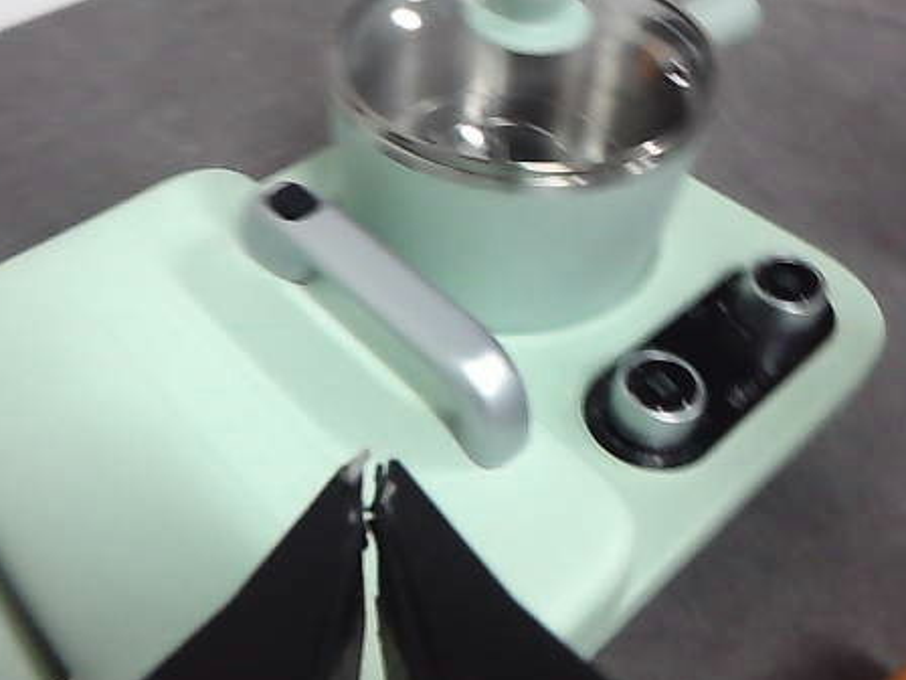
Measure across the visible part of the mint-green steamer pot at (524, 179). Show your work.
True size ≈ 15.4 cm
Opposite edges: (336, 34), (677, 184)
Size in pixels = √((677 - 336)² + (184 - 34)²) = 373 px
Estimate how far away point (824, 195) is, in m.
0.534
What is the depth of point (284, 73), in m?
0.623
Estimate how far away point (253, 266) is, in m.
0.372
